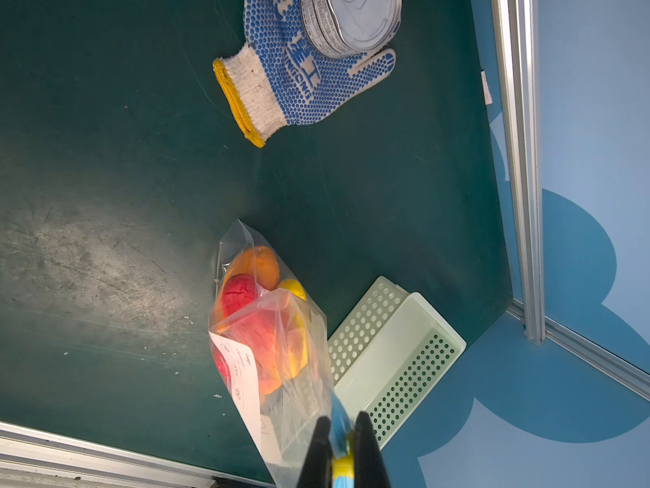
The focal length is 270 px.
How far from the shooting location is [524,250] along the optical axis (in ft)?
1.614

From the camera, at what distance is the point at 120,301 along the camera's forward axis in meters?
0.313

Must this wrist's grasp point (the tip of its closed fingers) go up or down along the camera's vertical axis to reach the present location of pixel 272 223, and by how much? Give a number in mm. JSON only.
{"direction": "up", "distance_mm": 79}

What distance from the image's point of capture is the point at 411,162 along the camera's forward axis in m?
0.401

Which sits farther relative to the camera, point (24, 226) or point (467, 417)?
point (467, 417)

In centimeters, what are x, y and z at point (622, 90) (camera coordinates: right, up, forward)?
(31.1, 14.9, 28.1)

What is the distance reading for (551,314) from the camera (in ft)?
2.014

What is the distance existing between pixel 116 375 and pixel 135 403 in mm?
54

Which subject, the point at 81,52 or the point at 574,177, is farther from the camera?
the point at 574,177

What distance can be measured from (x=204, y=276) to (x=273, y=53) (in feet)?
0.781

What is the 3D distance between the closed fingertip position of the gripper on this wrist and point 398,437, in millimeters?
749

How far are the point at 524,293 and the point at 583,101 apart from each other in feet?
1.228

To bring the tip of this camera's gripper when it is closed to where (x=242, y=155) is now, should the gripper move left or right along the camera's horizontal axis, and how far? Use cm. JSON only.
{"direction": "left", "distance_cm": 9.4}

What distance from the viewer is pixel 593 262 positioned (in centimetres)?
44.4

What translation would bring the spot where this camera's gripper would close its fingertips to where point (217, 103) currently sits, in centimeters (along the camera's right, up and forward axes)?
(-10.9, 18.4, 19.2)

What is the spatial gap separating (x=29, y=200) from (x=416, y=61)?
0.419 meters

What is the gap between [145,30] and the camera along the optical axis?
0.807ft

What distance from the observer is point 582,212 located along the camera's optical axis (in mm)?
406

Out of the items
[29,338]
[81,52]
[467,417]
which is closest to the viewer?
[81,52]

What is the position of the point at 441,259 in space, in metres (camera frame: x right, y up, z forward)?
(0.225, -0.030, 0.512)

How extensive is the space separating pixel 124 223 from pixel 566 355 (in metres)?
0.859

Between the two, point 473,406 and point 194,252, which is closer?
point 194,252

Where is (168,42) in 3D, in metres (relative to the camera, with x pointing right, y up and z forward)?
(-0.133, 0.160, 0.254)

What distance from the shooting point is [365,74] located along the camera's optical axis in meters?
0.324

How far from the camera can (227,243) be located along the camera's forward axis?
0.331 metres

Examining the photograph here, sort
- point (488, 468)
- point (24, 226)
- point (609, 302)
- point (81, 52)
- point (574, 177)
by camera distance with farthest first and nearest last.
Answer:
point (488, 468)
point (609, 302)
point (574, 177)
point (24, 226)
point (81, 52)

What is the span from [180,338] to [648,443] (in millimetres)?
832
